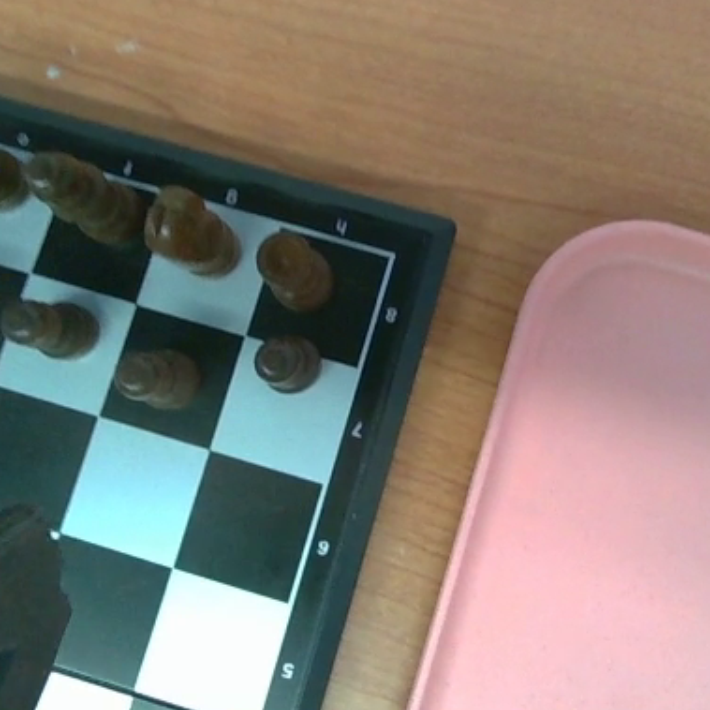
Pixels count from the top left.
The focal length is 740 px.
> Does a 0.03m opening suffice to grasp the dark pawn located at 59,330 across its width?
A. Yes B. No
A.
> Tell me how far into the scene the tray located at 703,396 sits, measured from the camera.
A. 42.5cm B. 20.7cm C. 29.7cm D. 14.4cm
B.
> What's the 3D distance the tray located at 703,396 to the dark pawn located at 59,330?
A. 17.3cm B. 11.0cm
A.
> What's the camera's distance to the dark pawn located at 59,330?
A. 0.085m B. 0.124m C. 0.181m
C.
